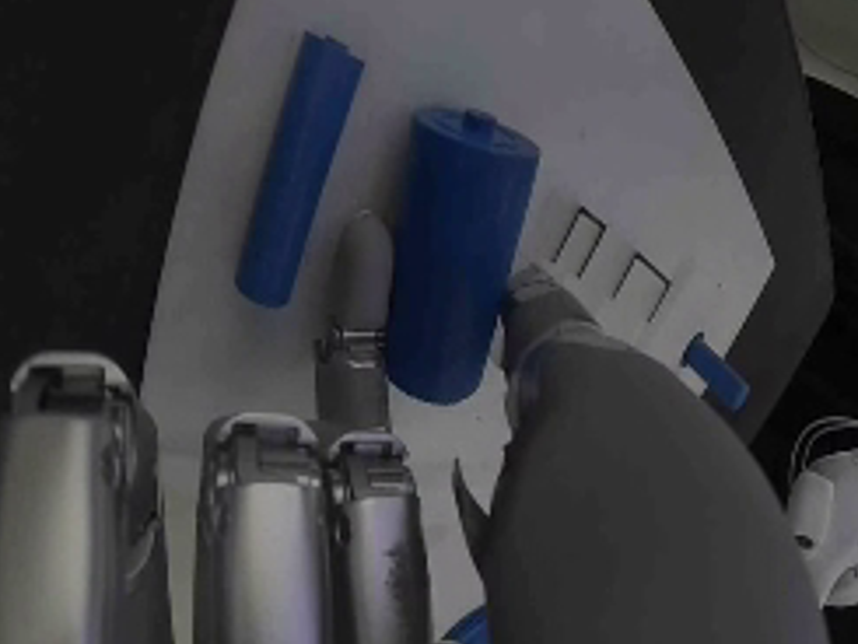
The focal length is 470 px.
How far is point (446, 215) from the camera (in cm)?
11.1
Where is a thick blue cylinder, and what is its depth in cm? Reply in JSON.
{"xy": [450, 246], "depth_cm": 11.4}
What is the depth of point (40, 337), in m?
0.10
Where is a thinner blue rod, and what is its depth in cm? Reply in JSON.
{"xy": [295, 169], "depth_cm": 9.9}
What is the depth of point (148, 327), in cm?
11.3
